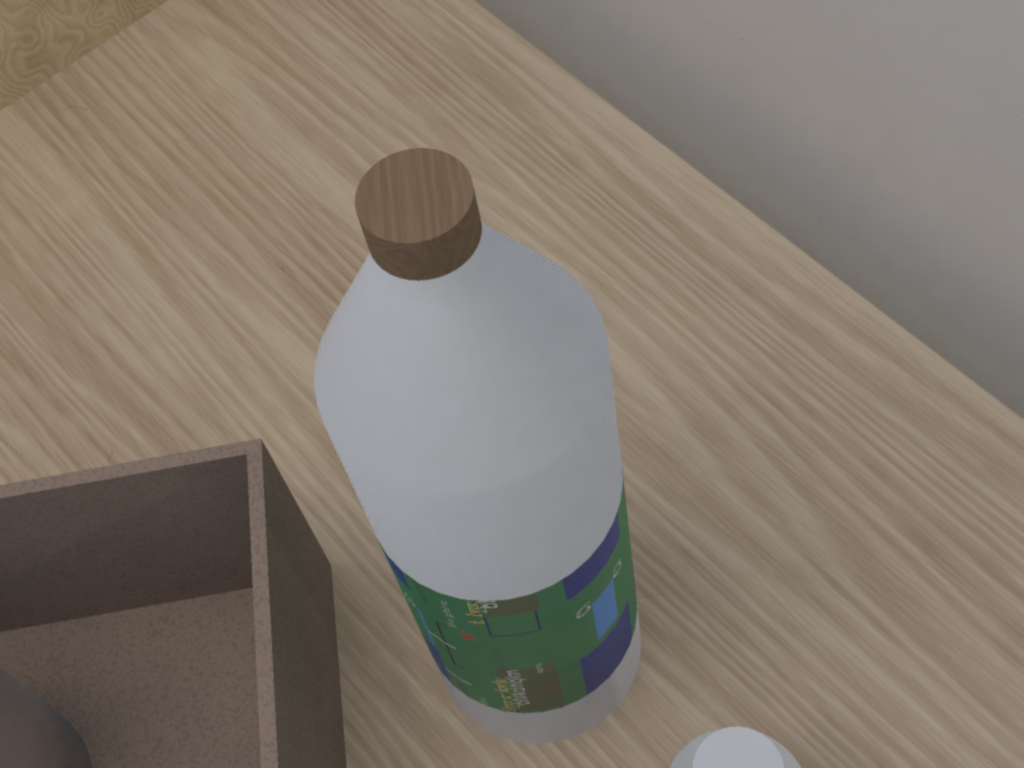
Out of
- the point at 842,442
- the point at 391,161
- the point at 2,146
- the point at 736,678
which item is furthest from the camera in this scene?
the point at 2,146

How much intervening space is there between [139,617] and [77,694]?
42 millimetres

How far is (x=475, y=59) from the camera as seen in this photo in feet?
2.63

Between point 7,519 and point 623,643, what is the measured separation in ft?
0.81

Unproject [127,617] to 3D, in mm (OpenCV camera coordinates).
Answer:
(-174, 105, 647)

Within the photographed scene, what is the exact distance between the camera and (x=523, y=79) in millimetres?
791

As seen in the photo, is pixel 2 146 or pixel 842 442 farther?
pixel 2 146

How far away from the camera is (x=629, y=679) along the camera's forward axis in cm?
59.9

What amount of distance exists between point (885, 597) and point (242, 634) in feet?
0.92

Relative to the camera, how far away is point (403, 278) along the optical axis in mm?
363

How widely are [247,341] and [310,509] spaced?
104 mm

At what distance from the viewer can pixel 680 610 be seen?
2.037 ft

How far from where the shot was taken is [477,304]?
373mm

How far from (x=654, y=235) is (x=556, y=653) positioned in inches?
10.92

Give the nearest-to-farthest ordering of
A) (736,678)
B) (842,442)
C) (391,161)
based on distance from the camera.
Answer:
(391,161) < (736,678) < (842,442)

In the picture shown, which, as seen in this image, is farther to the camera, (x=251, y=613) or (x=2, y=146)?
(x=2, y=146)

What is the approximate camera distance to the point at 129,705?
0.62 meters

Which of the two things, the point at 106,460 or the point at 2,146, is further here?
the point at 2,146

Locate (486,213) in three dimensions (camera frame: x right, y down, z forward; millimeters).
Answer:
(-13, -89, 745)

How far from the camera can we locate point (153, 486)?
0.56 metres

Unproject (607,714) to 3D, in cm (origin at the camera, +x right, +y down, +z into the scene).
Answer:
(4.0, 13.8, 59.9)

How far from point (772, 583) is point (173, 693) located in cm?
26.5

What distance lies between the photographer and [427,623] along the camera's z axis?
0.51 metres
